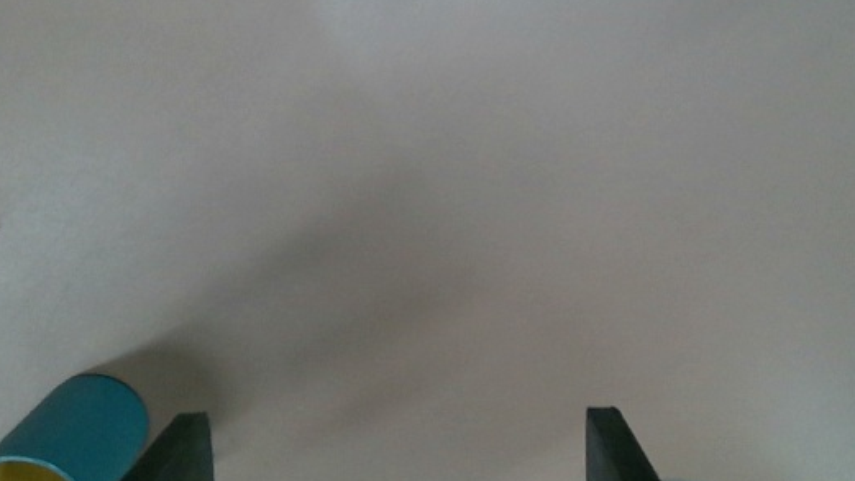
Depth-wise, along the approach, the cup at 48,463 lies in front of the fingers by 18.7 cm.
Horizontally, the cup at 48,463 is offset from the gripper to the left.
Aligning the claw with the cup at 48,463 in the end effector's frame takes 21.4 cm to the left and 12.0 cm down.
